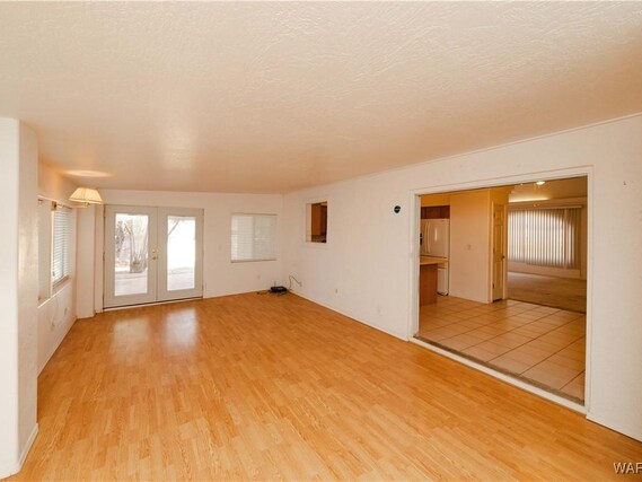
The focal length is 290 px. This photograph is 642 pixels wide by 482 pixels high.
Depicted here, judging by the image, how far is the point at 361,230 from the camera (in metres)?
4.92

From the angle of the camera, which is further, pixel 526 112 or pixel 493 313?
pixel 493 313

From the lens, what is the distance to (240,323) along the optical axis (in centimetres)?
484

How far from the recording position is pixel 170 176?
173 inches

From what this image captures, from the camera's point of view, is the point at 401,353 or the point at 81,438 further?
the point at 401,353

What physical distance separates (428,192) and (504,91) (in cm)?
204

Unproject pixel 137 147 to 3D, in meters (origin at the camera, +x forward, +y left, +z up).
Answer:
(2.79, 1.79, 0.91)

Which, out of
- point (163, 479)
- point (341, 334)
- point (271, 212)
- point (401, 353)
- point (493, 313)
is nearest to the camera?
point (163, 479)

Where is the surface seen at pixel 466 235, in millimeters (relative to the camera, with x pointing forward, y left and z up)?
(6490, -3213, 125)

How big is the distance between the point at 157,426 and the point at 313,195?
15.4 feet

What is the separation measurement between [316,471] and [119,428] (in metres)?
1.58

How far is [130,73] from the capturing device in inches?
57.4

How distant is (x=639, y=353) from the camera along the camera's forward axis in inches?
85.1

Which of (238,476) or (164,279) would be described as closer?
(238,476)

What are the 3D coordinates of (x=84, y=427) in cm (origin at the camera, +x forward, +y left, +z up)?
(223, 185, -145)

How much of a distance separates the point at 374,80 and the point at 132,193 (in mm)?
5704

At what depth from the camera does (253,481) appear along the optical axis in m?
1.77

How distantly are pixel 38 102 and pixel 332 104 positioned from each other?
1.81 meters

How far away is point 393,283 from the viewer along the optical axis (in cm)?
432

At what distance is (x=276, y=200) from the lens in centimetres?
726

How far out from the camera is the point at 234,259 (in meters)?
6.88

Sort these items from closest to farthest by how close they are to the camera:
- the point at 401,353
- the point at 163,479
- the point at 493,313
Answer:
the point at 163,479
the point at 401,353
the point at 493,313

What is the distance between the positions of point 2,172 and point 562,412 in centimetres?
457
